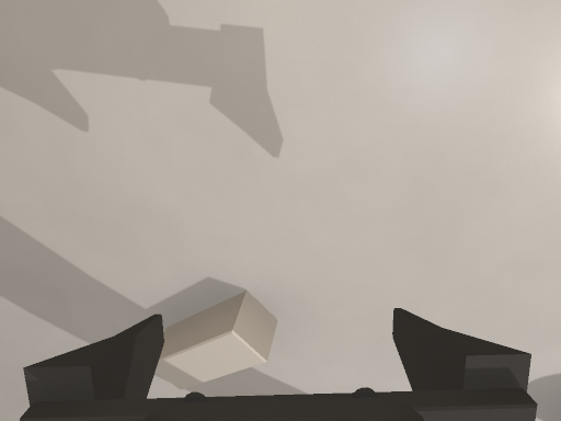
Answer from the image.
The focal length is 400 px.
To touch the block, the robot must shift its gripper four centimetres left, six centimetres down and nine centimetres forward.
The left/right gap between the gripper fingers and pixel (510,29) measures nine centimetres right.
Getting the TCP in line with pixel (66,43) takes ten centimetres left and ten centimetres up.
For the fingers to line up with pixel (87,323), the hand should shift fifteen centimetres left.
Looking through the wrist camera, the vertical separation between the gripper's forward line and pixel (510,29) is ten centimetres up.
